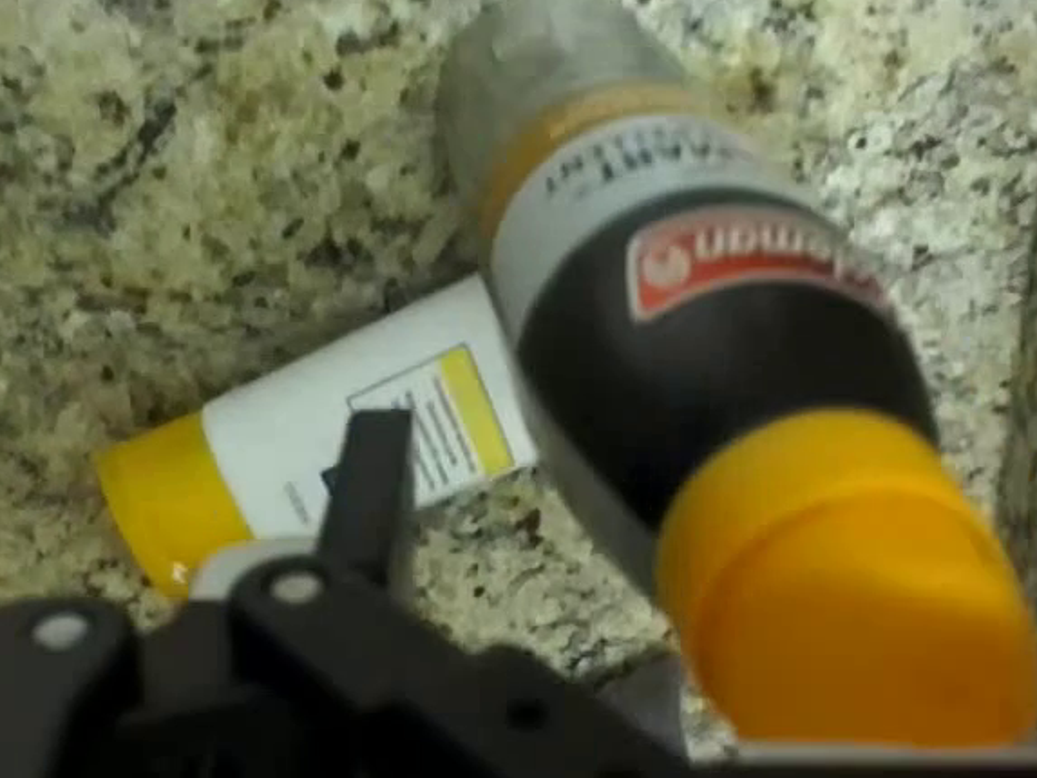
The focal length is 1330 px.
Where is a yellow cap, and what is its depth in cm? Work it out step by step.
Location: (837, 585)
Endpoints: (657, 578), (1016, 578)
Apparent size = 1016 - 657 = 359 px
Physical size ≈ 3.4 cm
Depth = focal length * physical size / apparent size = 1330 * 3.4 / 359 = 12.6 cm
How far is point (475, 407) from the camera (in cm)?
30.1
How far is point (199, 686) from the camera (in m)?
0.11
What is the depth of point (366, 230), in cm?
30.3
